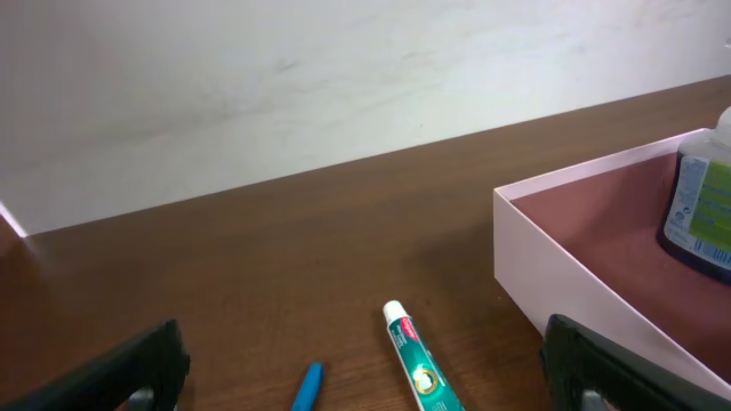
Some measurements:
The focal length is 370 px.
Would you say my fingertips are to the left of the blue mouthwash bottle?
yes

Going by the picture alone, is the toothpaste up or down from the blue mouthwash bottle? One word.
down

To get to the toothpaste in this view, which way must the blue mouthwash bottle slide, left or right?
left

